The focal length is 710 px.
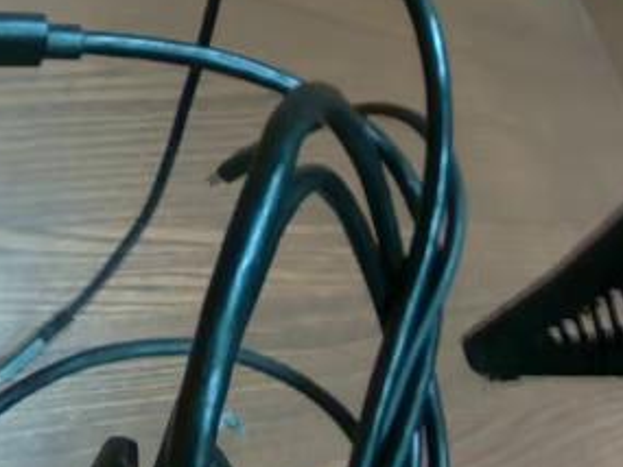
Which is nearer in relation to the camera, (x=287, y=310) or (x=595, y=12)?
(x=287, y=310)

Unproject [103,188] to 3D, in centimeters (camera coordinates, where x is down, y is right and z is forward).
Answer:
(-2.8, -13.0, 43.0)

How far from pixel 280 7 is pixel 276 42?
0.043 meters

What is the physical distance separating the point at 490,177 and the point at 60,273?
0.460m

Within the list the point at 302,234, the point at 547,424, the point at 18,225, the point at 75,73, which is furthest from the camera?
the point at 547,424

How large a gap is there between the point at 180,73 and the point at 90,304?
0.201 metres

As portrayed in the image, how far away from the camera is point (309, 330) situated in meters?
0.494

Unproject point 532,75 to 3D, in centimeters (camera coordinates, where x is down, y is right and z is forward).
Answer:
(-18.2, 24.6, 86.8)

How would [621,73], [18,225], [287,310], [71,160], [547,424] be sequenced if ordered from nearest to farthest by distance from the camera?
[18,225] → [71,160] → [287,310] → [547,424] → [621,73]

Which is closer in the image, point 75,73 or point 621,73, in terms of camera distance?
point 75,73

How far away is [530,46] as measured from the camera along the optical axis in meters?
0.898

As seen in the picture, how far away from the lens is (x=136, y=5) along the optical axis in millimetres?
511

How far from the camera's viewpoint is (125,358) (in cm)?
39.5

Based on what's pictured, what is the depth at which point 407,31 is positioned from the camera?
0.738 m

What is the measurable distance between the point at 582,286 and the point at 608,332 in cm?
2.6

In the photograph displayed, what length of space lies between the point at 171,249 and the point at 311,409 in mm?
138

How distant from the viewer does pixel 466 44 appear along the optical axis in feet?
2.632

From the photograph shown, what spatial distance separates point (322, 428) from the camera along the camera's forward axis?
0.470 metres

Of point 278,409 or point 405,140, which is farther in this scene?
point 405,140

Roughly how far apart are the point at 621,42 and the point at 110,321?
87.9 cm

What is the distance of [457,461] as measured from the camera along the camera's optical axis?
53.8cm

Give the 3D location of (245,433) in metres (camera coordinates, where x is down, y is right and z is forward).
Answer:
(0.121, -0.041, 0.431)

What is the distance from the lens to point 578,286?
0.715 feet
